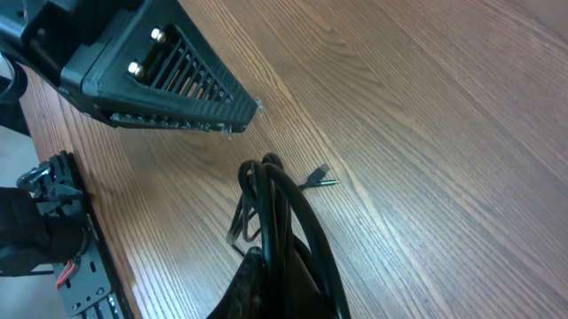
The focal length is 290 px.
Operator: What's the distance between the point at 536,253 and the point at 429,73?
A: 27.7 cm
B: 54.0 cm
Robot: A
Operator: Seen from the camera, which is farther off, the point at 58,128 or the point at 429,73?
A: the point at 429,73
B: the point at 58,128
Robot: B
Operator: The point at 510,116 to the point at 408,292, how far?
A: 28.6 cm
B: 56.3 cm
C: 111.0 cm
Robot: A
Operator: Let me know the depth of the point at 330,36.
A: 48.7 cm
B: 15.2 cm
C: 27.2 cm
Robot: A
Operator: Report the depth value at the point at 510,116.
A: 58.7 cm
B: 27.9 cm
C: 19.3 cm
D: 40.5 cm
Robot: D
Operator: Between the point at 58,128 and the point at 273,232, what's the distance?
A: 38.2 cm
B: 59.4 cm
Robot: B
Operator: Could you check if the point at 273,232 is closer to the camera than 4 cm?
A: No
B: Yes
Robot: A
